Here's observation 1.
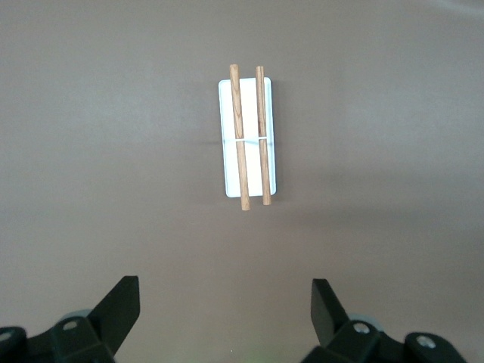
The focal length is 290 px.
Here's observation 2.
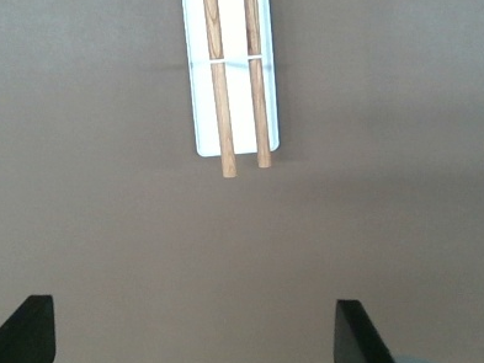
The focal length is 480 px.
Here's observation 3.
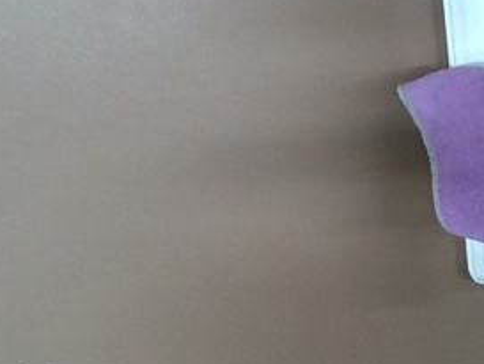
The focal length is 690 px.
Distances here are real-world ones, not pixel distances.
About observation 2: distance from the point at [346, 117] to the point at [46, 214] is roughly 418 mm
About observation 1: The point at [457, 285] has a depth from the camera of 666 mm.
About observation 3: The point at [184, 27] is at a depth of 455 mm.
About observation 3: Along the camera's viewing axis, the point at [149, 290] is 507 mm out.
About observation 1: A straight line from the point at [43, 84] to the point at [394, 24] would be 722 mm long.
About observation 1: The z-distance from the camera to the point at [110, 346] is 126 mm.
